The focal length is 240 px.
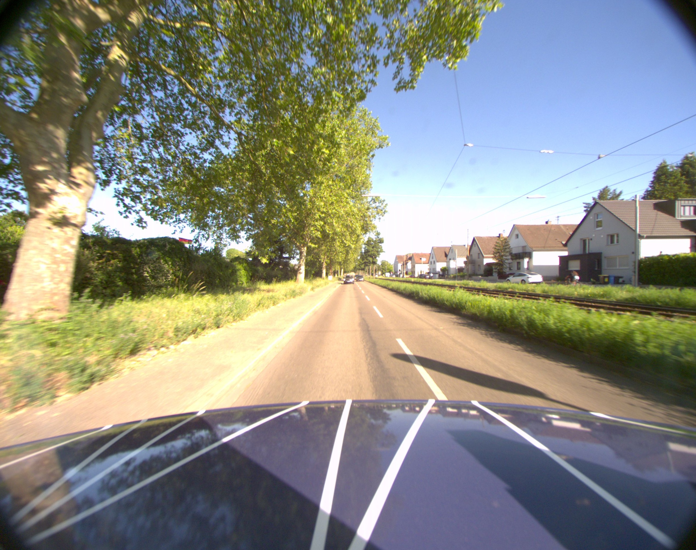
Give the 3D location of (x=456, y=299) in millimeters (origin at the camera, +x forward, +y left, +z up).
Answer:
(9184, -4031, -828)

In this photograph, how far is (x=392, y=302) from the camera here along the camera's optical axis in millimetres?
13882

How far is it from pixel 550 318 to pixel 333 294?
16.1 metres

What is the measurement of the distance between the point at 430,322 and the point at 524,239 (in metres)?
45.5

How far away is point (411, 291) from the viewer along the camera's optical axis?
52.1ft

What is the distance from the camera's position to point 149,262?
12.3 meters

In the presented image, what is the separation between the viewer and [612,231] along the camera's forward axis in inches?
1116

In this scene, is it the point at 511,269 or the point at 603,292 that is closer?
the point at 603,292

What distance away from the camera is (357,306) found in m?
12.6

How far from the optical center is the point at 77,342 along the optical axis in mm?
3674

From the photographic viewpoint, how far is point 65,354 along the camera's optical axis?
3480 mm

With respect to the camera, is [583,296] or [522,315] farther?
[583,296]

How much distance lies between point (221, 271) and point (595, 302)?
23852mm

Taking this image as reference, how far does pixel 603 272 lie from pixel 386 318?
35.5 meters

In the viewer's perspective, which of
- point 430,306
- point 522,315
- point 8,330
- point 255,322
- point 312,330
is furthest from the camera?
point 430,306

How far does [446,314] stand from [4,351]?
1046 cm

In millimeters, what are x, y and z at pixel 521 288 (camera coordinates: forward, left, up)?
(19153, -13460, -799)

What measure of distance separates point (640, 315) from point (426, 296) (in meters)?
7.74

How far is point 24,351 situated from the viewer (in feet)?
10.4

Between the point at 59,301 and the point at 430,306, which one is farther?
the point at 430,306

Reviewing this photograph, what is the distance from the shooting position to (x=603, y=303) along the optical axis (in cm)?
1237

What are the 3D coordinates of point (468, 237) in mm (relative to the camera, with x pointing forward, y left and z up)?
(52055, -25294, 8483)

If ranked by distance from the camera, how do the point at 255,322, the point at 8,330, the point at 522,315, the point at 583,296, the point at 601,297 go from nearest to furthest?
the point at 8,330 → the point at 522,315 → the point at 255,322 → the point at 601,297 → the point at 583,296
